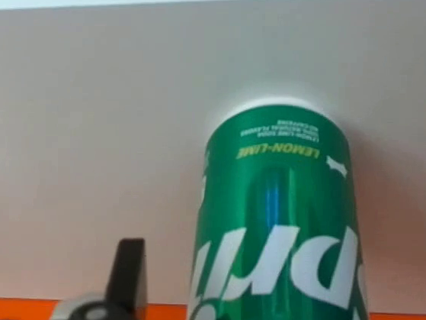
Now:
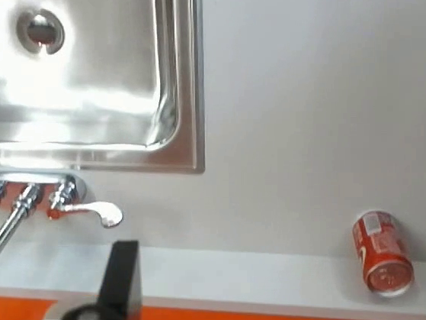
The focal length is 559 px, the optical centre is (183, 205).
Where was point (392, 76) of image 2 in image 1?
out of view
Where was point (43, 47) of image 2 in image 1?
out of view
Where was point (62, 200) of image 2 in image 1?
out of view
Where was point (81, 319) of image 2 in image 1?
on the gripper
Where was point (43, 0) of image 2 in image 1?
out of view
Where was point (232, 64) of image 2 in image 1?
out of view
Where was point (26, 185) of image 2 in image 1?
out of view
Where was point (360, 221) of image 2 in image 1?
out of view
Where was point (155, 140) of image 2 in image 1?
out of view
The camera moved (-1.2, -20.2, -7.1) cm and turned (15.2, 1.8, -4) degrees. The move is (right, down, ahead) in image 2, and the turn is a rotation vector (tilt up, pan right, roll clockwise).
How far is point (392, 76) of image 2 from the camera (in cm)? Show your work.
Same point in image 1: out of view, so can't triangulate
Depth ≈ 63.3 cm
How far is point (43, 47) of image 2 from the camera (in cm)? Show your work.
Same point in image 1: out of view, so can't triangulate
Depth ≈ 77.6 cm
